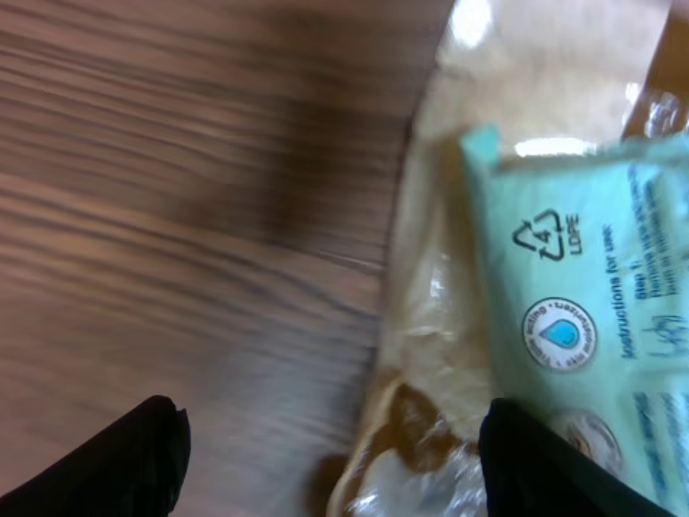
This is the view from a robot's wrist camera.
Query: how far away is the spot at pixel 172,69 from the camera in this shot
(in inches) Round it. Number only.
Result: 5
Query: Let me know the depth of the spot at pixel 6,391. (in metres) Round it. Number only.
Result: 0.16
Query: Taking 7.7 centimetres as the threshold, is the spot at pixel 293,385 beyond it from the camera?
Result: Yes
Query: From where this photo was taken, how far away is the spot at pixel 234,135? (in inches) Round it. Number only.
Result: 5
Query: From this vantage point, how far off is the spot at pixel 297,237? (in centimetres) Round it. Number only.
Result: 13
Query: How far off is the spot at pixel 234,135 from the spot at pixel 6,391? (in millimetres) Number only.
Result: 128
